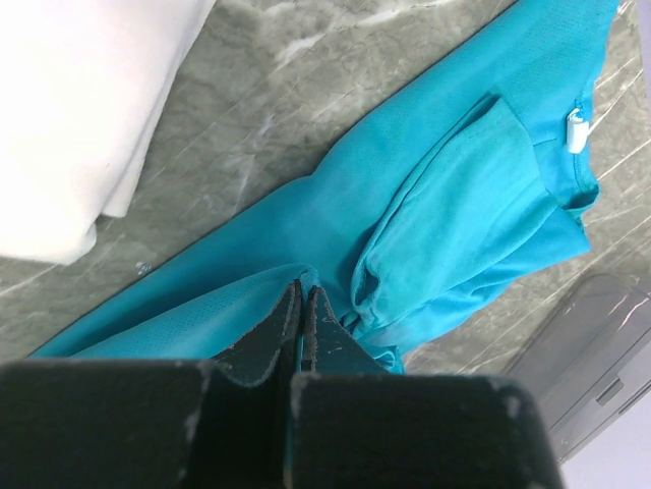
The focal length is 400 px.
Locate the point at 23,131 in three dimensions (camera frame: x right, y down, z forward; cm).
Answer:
(-8.9, -3.4, 11.7)

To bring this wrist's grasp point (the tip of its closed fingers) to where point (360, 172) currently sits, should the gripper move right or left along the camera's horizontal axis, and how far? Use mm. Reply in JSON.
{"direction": "right", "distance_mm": 25}

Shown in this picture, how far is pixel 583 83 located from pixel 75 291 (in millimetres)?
304

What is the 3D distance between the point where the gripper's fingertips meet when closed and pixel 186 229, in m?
0.073

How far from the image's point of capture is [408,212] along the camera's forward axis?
0.238 m

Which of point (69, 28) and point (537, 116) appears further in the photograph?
point (537, 116)

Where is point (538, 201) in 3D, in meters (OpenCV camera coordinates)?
(0.161, -0.034, 0.297)

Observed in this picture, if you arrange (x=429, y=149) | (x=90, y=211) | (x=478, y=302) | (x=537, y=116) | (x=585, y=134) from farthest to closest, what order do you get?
(x=478, y=302) → (x=585, y=134) → (x=537, y=116) → (x=429, y=149) → (x=90, y=211)

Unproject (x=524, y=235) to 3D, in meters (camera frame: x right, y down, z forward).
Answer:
(0.149, -0.008, 0.294)

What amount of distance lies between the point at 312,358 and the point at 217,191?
119 mm

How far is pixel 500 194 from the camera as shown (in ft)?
0.879

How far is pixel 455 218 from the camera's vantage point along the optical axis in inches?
10.10

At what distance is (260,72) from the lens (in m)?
0.158

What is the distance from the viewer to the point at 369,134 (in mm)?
196

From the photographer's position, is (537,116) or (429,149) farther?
(537,116)

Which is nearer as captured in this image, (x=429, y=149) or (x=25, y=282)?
(x=25, y=282)

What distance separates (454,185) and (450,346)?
0.213 m

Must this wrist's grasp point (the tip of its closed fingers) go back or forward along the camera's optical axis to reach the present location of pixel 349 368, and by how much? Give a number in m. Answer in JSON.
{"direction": "back", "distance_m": 0.072}

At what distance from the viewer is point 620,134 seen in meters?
0.308

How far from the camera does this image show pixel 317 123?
0.183m

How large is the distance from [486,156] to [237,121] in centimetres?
15.3

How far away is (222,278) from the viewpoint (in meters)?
0.203

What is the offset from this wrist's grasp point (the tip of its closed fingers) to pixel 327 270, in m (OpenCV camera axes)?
(0.008, -0.004, 0.086)

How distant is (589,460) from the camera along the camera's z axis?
682 mm

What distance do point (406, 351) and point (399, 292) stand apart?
8.9cm

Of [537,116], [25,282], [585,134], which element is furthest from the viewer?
[585,134]

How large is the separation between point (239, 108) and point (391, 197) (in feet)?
0.331
